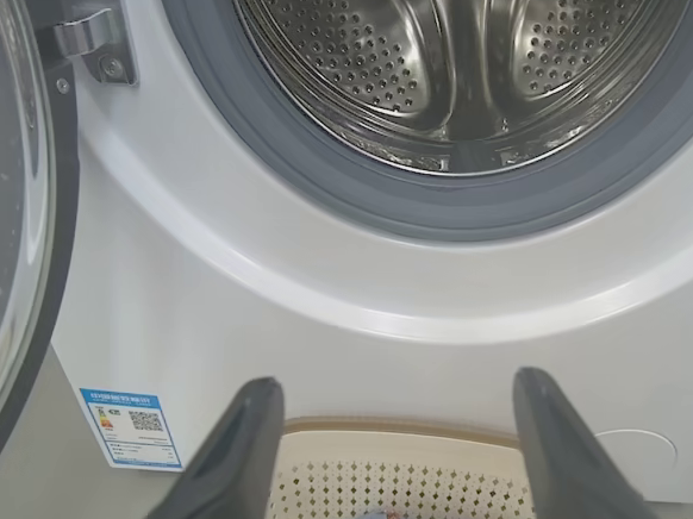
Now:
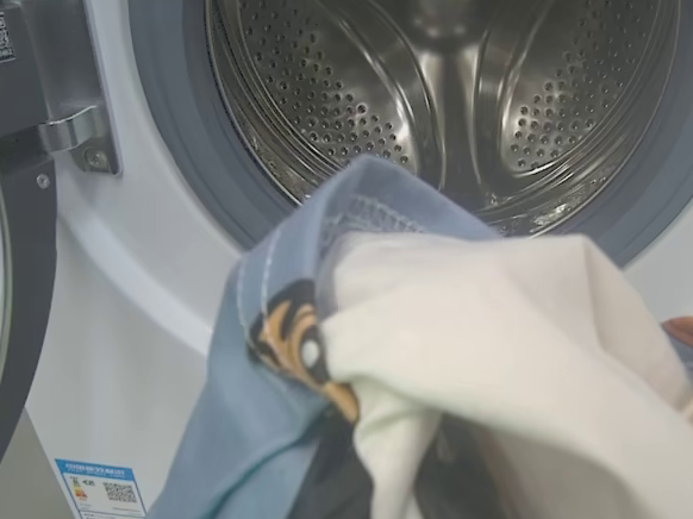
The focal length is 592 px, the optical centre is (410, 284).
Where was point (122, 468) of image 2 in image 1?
[147, 396]
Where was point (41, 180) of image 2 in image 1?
[60, 84]
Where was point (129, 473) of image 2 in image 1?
[154, 401]
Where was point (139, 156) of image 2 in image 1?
[157, 66]
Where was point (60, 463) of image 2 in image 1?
[85, 393]
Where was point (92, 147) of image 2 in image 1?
[107, 53]
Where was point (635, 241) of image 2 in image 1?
[665, 145]
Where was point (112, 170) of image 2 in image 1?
[128, 80]
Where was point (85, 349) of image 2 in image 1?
[108, 274]
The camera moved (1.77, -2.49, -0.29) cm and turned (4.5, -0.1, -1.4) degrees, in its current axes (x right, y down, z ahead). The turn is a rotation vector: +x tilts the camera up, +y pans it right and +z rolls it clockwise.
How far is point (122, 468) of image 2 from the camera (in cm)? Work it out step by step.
Match in image 1: (147, 396)
Lens distortion: small
Corrected for the turn = (147, 396) rotated by (-4.5, 0.1, 1.4) degrees = (140, 438)
Parallax in y = 438 - 468 = -30 px
Pixels from centre = 438 - 284 = 154 px
Depth = (focal length * move down - pixels from centre * move ahead) / parallax = (592 * (-2.49) - 154 * (-0.29)) / (-30) = (-1474.08 - (-44.66)) / (-30) = -1429.42 / (-30) = 47.6 cm
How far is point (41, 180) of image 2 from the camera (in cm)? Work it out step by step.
Match in image 1: (60, 84)
Lens distortion: small
Corrected for the turn = (60, 84) rotated by (-4.5, 0.1, 1.4) degrees = (74, 127)
Parallax in y = 127 - 180 = -53 px
Pixels from centre = 127 - 284 = -157 px
Depth = (focal length * move down - pixels from centre * move ahead) / parallax = (592 * (-2.49) - (-157) * (-0.29)) / (-53) = (-1474.08 - 45.53) / (-53) = -1519.61 / (-53) = 28.7 cm
